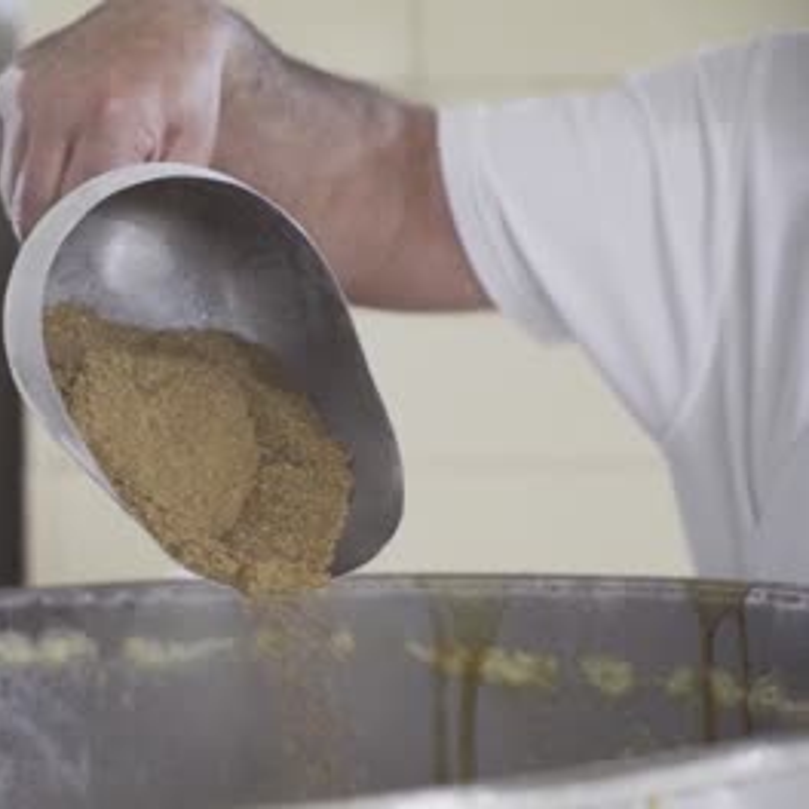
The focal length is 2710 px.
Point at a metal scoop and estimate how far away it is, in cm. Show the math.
Position in the image: (206, 286)
Edge pixels: (53, 209), (399, 455)
Size in pixels = sqrt((399 - 53)**2 + (455 - 209)**2) = 425 px
True size ~ 18.2 cm
Distance from the camera = focal length * true size / size in pixels = 2710 * 18.2 / 425 = 116.1 cm
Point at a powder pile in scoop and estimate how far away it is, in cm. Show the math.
Position in the image: (206, 448)
Edge pixels: (53, 307), (329, 562)
Size in pixels = sqrt((329 - 53)**2 + (562 - 307)**2) = 376 px
True size ~ 15.8 cm
Distance from the camera = focal length * true size / size in pixels = 2710 * 15.8 / 376 = 113.9 cm
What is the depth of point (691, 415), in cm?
154.4
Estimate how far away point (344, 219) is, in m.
1.67
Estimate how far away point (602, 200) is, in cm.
156.9
